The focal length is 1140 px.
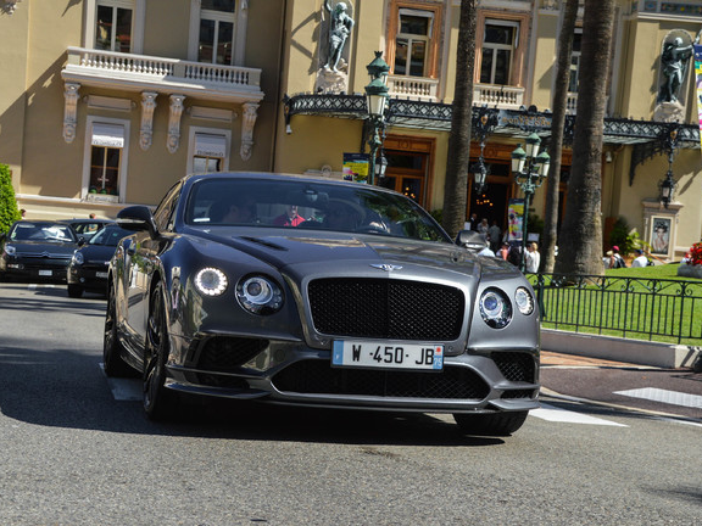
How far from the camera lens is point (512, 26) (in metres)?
39.2

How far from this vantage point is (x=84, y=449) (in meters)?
5.58

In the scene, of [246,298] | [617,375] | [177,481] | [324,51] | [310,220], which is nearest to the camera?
[177,481]

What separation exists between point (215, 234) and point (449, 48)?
107 ft

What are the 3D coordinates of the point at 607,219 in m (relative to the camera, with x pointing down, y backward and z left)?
(-1.48, -39.21, -8.78)

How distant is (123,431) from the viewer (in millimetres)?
6161

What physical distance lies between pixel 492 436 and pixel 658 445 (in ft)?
4.46

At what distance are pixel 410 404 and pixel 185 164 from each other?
110 ft

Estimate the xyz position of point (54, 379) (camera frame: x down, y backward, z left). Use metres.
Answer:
(0.87, -8.48, 2.21)

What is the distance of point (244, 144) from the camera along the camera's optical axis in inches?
1532

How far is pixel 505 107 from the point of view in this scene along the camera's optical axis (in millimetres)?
37881

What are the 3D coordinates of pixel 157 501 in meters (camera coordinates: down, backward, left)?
(0.95, -4.54, 0.77)

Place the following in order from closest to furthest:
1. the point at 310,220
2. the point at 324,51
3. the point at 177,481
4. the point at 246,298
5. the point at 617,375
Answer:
the point at 177,481 → the point at 246,298 → the point at 310,220 → the point at 617,375 → the point at 324,51

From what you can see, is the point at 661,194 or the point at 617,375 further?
the point at 661,194

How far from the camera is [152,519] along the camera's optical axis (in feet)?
13.9

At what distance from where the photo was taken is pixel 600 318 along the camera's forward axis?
15576 mm

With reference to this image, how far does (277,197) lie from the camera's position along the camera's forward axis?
7.52 meters

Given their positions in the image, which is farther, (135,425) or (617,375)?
(617,375)

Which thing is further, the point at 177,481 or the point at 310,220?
the point at 310,220

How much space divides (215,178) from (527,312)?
2.44 metres

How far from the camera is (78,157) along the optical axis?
38.0 meters

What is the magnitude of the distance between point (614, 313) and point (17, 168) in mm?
26596

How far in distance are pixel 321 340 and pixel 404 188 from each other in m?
33.3
